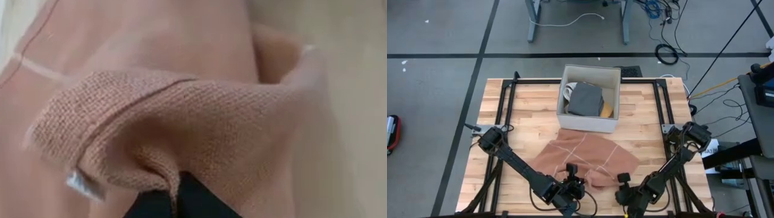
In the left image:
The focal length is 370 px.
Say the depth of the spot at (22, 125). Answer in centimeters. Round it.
26
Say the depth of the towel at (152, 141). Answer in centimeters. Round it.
10
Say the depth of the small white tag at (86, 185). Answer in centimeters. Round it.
10
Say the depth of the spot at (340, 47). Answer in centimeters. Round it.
22
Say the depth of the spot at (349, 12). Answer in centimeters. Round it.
22
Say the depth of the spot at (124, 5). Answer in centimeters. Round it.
28
